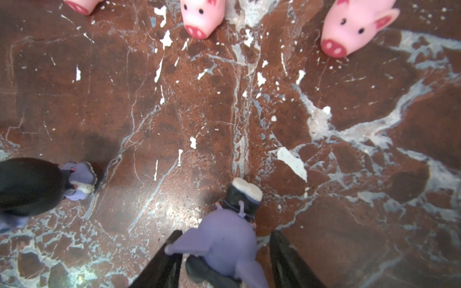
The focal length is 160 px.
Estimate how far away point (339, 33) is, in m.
0.10
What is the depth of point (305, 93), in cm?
11.7
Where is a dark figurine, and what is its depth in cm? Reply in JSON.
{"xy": [36, 185], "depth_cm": 9.1}
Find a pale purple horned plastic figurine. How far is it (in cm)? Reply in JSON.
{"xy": [223, 243], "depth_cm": 8.5}
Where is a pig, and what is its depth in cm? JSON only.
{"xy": [202, 13], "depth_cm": 10.8}
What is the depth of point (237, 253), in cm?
8.4
